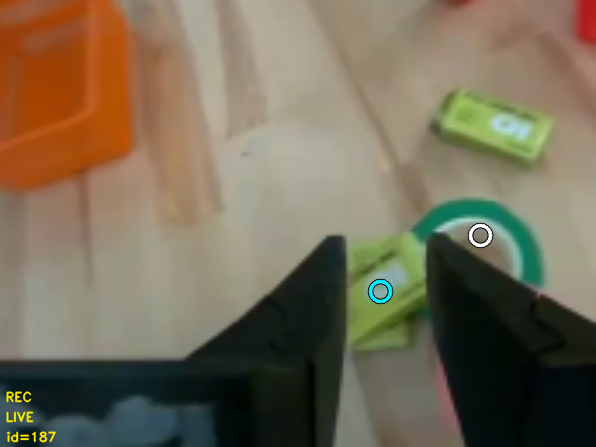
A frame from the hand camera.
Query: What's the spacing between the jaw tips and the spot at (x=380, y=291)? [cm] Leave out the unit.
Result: 10.1
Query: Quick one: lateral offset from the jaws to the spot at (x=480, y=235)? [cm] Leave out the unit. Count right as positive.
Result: 5.5
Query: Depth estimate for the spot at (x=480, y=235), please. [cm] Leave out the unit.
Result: 24.3
